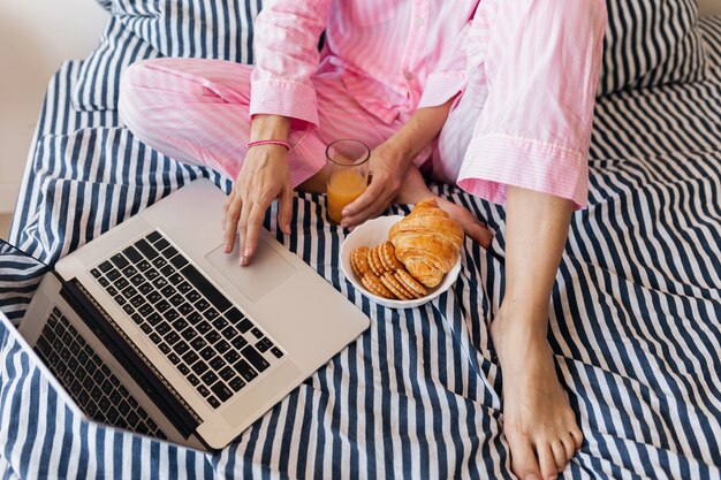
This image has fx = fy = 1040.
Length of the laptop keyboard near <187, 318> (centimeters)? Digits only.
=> 26.3
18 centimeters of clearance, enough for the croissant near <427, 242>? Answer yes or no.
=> Yes.
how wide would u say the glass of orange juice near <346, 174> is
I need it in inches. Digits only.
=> 2.4
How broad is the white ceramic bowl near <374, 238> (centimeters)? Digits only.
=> 16.4
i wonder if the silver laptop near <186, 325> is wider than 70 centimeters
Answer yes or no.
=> No.
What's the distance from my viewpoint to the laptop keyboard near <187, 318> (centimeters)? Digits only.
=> 147.7
